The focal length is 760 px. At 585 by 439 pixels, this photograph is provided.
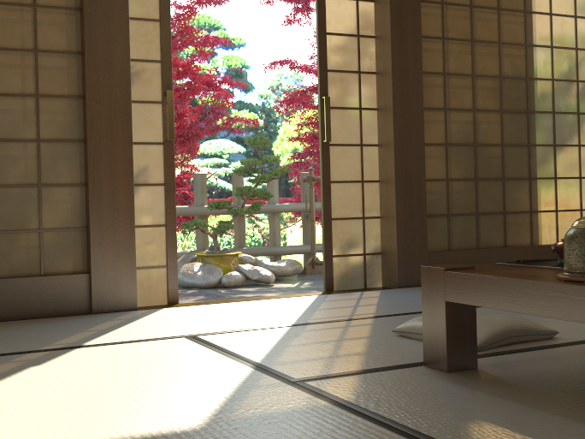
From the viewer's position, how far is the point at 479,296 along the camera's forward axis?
241 centimetres

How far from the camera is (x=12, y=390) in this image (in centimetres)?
242

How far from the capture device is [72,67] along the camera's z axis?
166 inches

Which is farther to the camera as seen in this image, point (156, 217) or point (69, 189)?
point (156, 217)

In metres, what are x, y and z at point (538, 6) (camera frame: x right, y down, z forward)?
(1.86, -1.61, 5.81)

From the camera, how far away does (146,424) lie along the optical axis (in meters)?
2.02

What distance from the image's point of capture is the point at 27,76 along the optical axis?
4117 millimetres

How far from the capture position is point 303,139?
32.0 feet

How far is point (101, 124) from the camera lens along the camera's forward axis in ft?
13.8

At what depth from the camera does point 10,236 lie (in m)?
4.08

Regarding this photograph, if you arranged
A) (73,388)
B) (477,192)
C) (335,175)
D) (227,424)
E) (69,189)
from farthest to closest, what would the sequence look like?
1. (477,192)
2. (335,175)
3. (69,189)
4. (73,388)
5. (227,424)

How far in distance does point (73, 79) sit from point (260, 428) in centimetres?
287

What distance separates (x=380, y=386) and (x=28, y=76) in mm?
2771

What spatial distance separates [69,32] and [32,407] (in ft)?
8.61

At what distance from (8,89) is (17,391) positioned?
219 cm

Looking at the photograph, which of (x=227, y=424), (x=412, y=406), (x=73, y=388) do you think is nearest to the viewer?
(x=227, y=424)

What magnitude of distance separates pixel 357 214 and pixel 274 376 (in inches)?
109

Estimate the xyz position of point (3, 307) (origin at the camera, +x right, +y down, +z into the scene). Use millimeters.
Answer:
(-1556, 475, 4024)

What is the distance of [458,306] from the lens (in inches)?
102

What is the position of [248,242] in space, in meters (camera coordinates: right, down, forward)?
(-0.67, 0.35, 11.45)

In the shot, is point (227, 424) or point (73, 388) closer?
point (227, 424)

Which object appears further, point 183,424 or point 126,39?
point 126,39

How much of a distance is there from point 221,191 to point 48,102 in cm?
716
